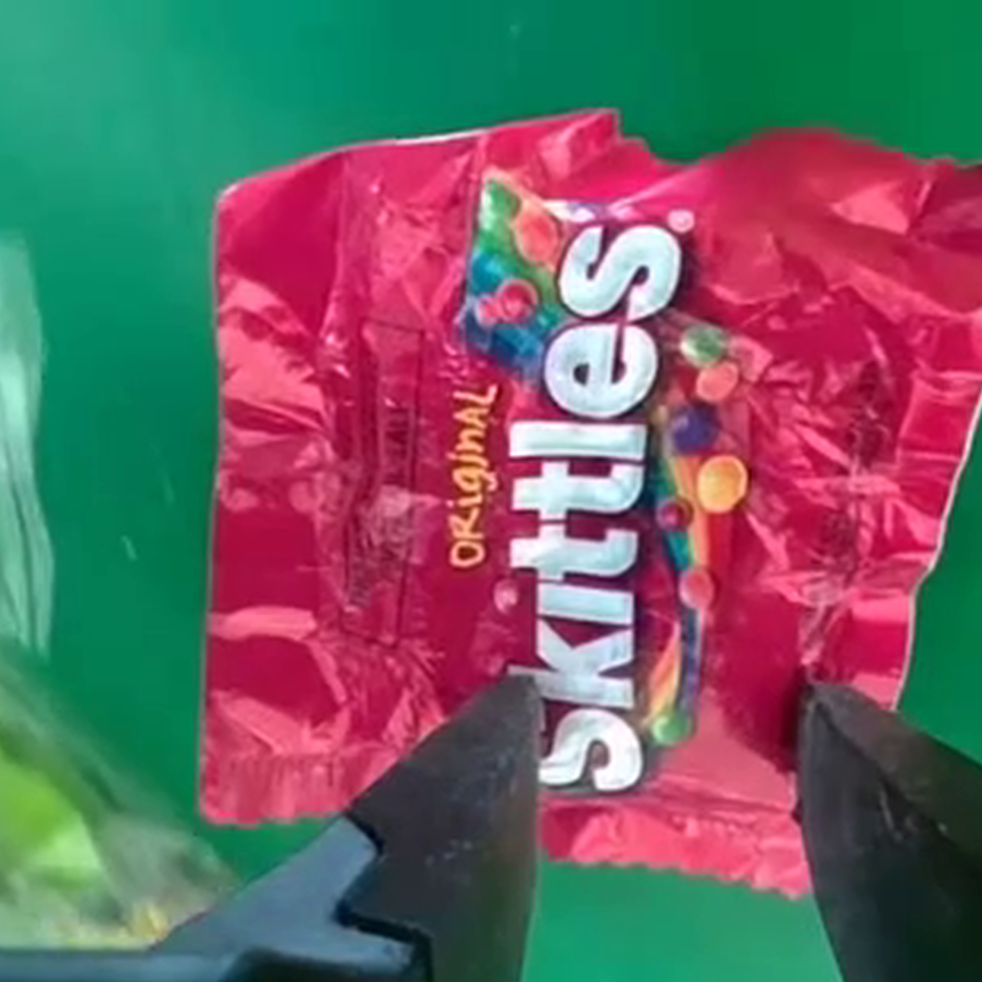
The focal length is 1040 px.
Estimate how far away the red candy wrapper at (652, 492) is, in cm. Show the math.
Actual size ≈ 7.6 cm
Opposite edges: (223, 439), (943, 528)
Size in the image = √((943 - 223)² + (528 - 439)²) = 725 px
Distance = focal length · actual size / size in the image = 1040 · 7.6 / 725 = 10.9 cm
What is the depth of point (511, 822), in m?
0.085
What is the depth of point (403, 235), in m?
0.107
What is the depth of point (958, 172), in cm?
10.2
